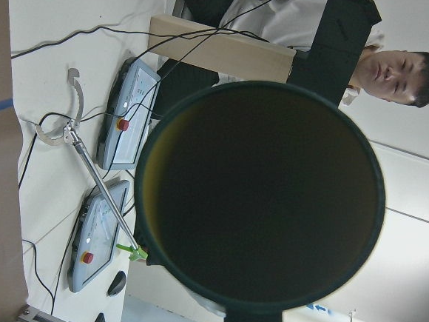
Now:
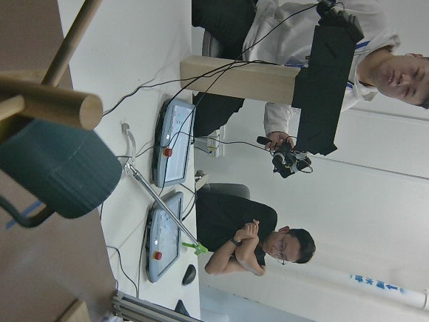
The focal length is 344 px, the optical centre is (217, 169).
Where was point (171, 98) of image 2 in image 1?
[136, 58]
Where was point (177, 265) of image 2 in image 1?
[107, 271]
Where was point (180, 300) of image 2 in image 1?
[101, 314]
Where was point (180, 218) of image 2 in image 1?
[122, 213]
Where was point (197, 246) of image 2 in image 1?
[135, 249]
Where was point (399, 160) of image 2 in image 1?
hidden
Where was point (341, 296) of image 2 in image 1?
hidden
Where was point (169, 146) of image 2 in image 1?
[125, 118]
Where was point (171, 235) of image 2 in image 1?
[106, 234]
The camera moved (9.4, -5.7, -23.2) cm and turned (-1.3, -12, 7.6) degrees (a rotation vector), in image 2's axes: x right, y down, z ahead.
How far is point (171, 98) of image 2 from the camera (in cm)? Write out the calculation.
Same point in image 1: (136, 58)
Lens distortion: small
With the camera's turn undone = (136, 58) rotated by (1.3, 12, -7.6) degrees = (195, 60)
Disparity in y = 60 - 98 = -38 px
Pixels from centre = 60 - 169 = -109 px
Depth = (focal length * move down - pixels from centre * move ahead) / disparity = (344 * (-5.7) - (-109) * (-23.2)) / (-38) = (-1960.8 - 2528.8) / (-38) = -4489.6 / (-38) = 118.1 cm
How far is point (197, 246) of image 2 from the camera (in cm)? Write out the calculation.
Same point in image 1: (135, 249)
Lens distortion: small
With the camera's turn undone = (135, 249) rotated by (1.3, 12, -7.6) degrees = (219, 244)
Disparity in x = 219 - 197 = 22 px
Pixels from centre = 219 - 217 = 2 px
Depth = (focal length * move right - pixels from centre * move ahead) / disparity = (344 * 9.4 - 2 * (-23.2)) / 22 = (3233.6 - (-46.4)) / 22 = 3280 / 22 = 149.1 cm
